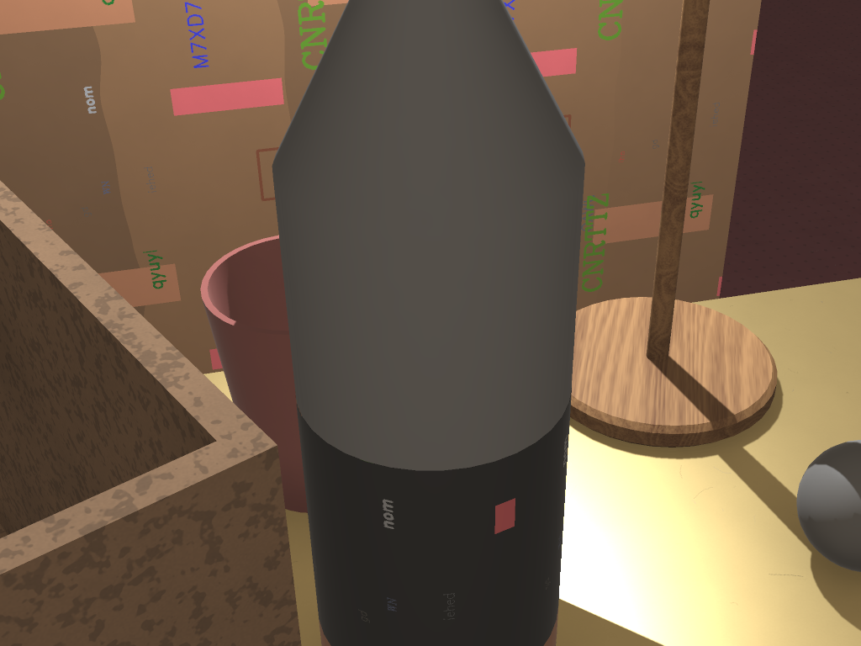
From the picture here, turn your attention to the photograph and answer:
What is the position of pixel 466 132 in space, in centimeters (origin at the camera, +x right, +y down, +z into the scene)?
(0.9, -4.8, 28.5)

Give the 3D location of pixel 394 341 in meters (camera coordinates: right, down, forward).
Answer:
(-0.010, 0.005, 0.305)

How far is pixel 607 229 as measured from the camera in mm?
1083

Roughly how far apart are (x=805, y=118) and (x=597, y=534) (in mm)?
2255

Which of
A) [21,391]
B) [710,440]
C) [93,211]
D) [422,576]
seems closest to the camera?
[422,576]

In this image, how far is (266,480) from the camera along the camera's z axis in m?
0.240

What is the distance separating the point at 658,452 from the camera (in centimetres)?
57.2

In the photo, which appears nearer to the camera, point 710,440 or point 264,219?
point 710,440

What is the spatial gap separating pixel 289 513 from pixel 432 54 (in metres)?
0.310

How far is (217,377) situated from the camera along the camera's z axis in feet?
2.080

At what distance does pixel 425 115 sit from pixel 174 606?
0.130 metres

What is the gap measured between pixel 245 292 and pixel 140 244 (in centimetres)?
47.6

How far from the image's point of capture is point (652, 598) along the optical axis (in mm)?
492

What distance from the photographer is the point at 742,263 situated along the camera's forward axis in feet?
6.689

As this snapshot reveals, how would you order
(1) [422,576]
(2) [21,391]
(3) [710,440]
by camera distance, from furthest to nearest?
(3) [710,440]
(2) [21,391]
(1) [422,576]

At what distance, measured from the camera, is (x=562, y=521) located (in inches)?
15.01

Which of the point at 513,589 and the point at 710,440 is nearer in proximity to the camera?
the point at 513,589

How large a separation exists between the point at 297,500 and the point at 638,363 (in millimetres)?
200

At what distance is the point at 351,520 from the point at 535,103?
0.139 meters

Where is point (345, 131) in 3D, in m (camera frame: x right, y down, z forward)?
(-0.022, -0.049, 0.290)

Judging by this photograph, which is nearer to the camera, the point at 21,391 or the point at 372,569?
the point at 372,569

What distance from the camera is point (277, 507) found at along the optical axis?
0.245m

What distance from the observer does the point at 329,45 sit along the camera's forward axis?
0.991 feet
